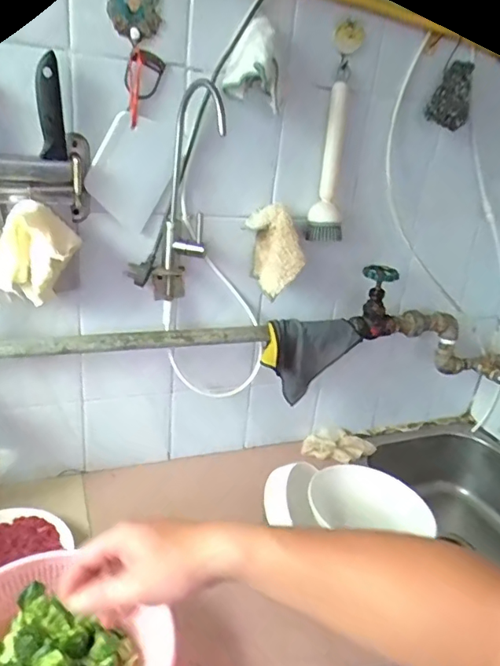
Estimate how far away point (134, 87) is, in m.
0.655
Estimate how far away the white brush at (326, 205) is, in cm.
77.6
